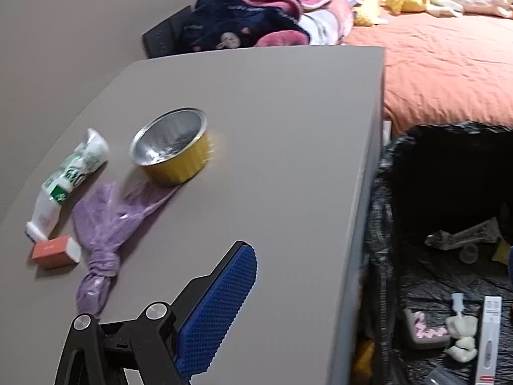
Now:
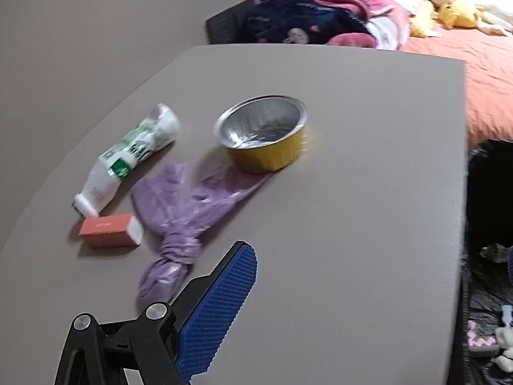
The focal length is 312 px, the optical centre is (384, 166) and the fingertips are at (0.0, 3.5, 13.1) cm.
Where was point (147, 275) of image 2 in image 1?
[80, 289]
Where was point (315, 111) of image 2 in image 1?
[221, 119]
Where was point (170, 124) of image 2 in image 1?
[99, 147]
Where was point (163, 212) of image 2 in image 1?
[93, 231]
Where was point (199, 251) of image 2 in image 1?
[118, 264]
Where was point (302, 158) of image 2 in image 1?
[208, 167]
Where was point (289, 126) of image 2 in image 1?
[191, 137]
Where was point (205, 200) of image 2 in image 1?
[124, 216]
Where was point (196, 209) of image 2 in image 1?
[115, 225]
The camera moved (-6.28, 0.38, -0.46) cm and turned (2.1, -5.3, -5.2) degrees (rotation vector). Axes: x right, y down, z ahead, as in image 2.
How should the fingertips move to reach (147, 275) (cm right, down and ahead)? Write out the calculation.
Same point in image 1: (80, 289)
Lens distortion: too large to triangulate
Depth ≈ 15.1 cm
Right of the camera ≈ -15.7 cm
Down from the camera ≈ 7.2 cm
From the fingertips = (right, down, depth) - fingertips = (-15.7, 7.2, 15.1) - (0.0, 3.5, 13.1) = (-15.7, 3.7, 2.0) cm
Between the fingers? no
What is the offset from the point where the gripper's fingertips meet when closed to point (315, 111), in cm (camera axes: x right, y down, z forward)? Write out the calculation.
Same point in image 1: (221, 119)
Lens distortion: too large to triangulate
Depth ≈ 31.7 cm
Right of the camera ≈ -7.3 cm
Down from the camera ≈ -5.7 cm
From the fingertips = (right, down, depth) - fingertips = (-7.3, -5.7, 31.7) - (0.0, 3.5, 13.1) = (-7.3, -9.2, 18.6) cm
Between the fingers? no
